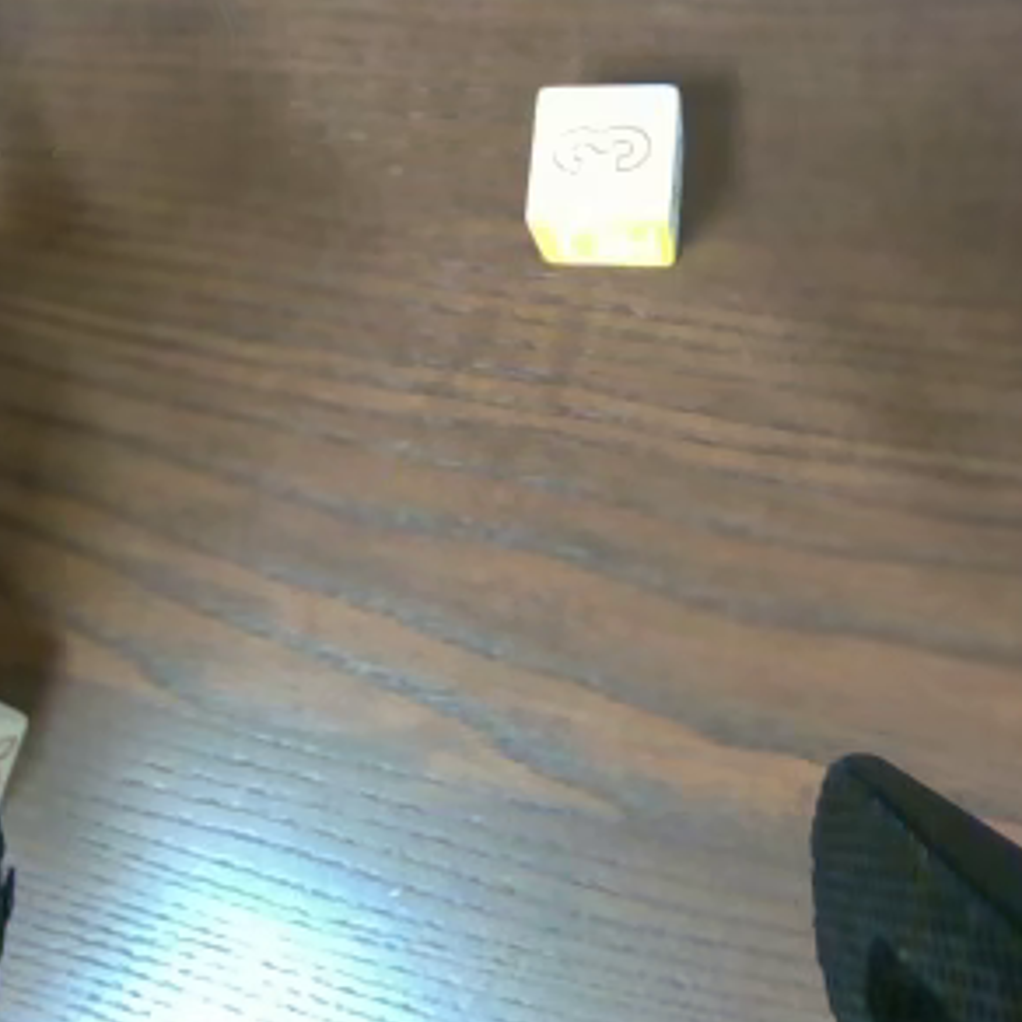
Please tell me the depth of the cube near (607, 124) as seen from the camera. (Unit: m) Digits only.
0.237
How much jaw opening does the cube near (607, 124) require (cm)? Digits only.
3.1
